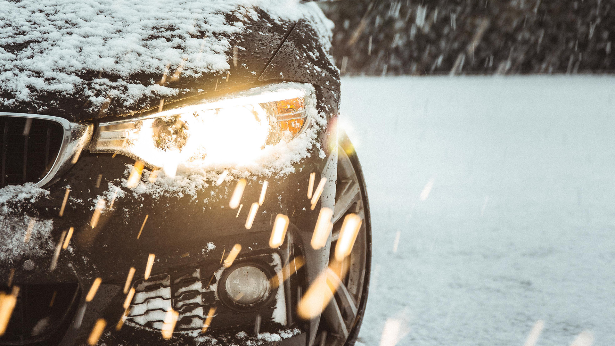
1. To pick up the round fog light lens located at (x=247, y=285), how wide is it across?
Measured across, the round fog light lens located at (x=247, y=285) comes to 0.09 metres.
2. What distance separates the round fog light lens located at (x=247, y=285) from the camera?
The round fog light lens located at (x=247, y=285) lies at roughly 1.30 metres from the camera.
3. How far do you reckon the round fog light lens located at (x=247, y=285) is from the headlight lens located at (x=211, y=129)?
Between the round fog light lens located at (x=247, y=285) and the headlight lens located at (x=211, y=129), the distance is 0.33 metres.
